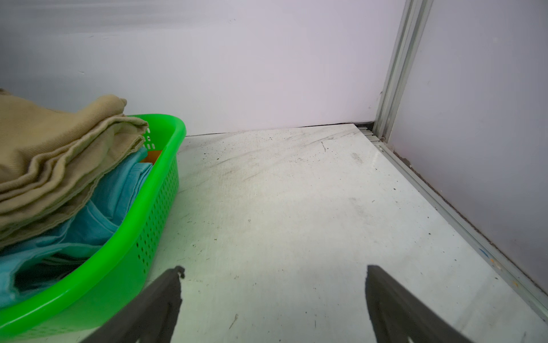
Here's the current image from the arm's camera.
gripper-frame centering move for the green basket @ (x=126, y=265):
123 mm to the left and 52 mm down.
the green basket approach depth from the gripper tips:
48 mm.
